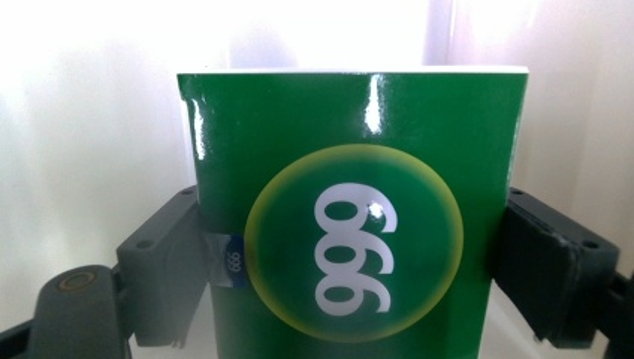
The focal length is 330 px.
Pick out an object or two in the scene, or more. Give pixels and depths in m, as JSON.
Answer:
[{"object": "green box", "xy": [352, 217], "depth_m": 0.076}]

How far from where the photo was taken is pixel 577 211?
211 mm

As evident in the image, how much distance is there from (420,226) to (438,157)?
1.7cm

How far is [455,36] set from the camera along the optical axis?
0.19m

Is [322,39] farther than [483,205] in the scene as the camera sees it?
Yes

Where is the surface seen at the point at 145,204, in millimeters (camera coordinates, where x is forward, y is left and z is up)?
(210, 111, -16)

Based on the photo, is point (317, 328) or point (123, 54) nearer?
point (317, 328)

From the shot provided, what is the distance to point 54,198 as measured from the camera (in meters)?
0.21

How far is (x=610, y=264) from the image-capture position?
0.06 m

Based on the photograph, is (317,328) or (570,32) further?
(570,32)

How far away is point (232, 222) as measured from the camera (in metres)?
0.08

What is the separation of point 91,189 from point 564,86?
0.30m

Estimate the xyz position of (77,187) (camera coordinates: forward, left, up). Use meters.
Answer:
(0.207, 0.154, -0.006)

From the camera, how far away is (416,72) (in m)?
0.07

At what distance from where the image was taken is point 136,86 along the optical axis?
7.64 inches

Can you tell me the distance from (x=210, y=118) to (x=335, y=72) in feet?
0.10

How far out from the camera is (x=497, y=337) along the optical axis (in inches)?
9.37
